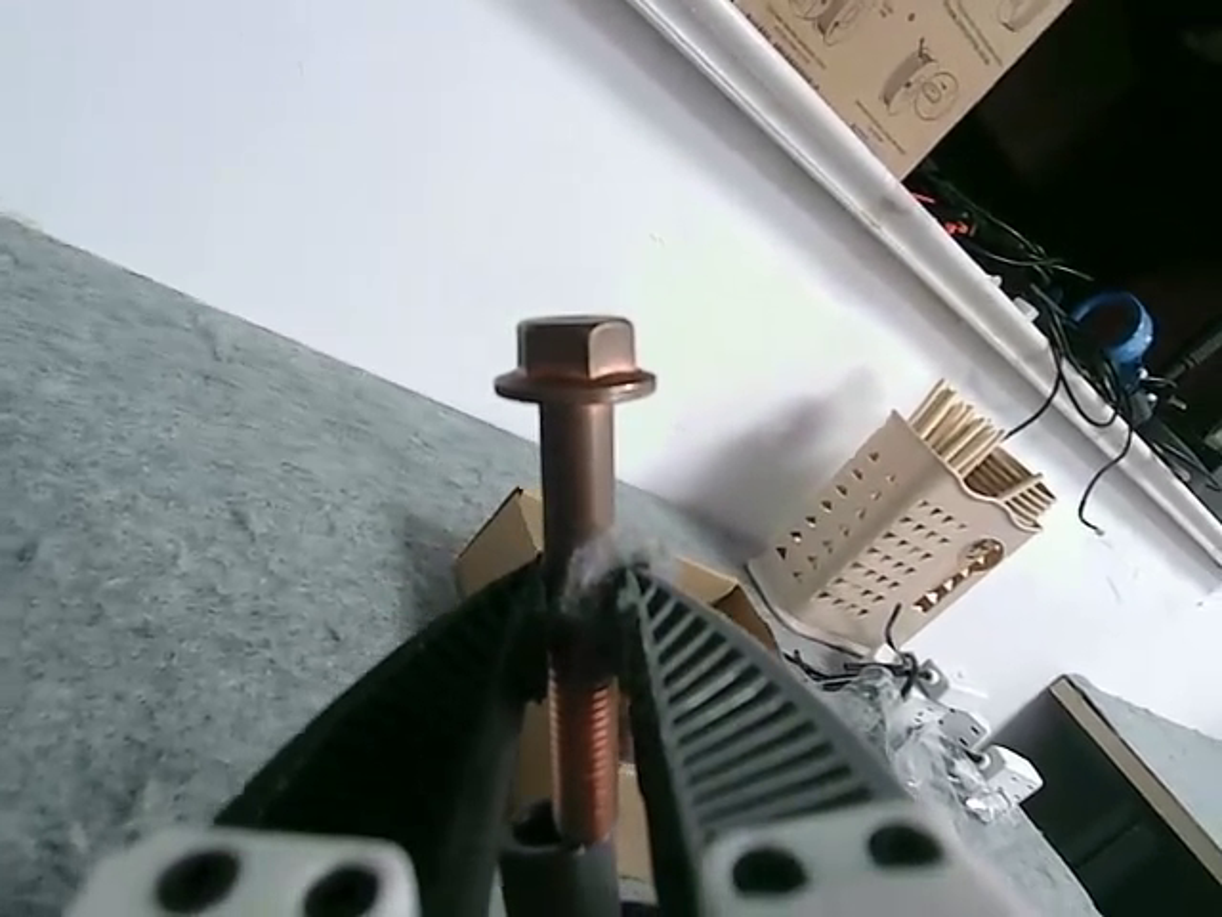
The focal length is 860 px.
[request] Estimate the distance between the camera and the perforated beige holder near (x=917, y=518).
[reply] Approx. 57.9 cm
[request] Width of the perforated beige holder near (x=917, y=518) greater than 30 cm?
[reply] No
